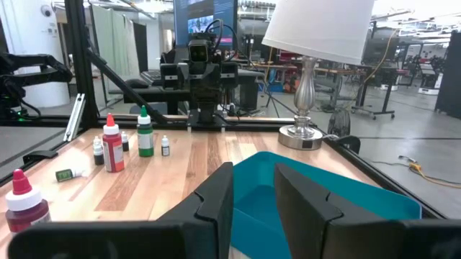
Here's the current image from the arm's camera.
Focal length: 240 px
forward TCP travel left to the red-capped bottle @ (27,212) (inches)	4
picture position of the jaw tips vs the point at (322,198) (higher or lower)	higher
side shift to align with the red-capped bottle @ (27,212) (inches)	left: 9
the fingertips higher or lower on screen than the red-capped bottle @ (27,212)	higher
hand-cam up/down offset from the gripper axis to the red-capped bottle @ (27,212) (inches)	down: 4
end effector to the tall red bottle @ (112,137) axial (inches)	13
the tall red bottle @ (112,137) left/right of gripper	left
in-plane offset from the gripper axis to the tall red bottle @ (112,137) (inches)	left: 10, then down: 5
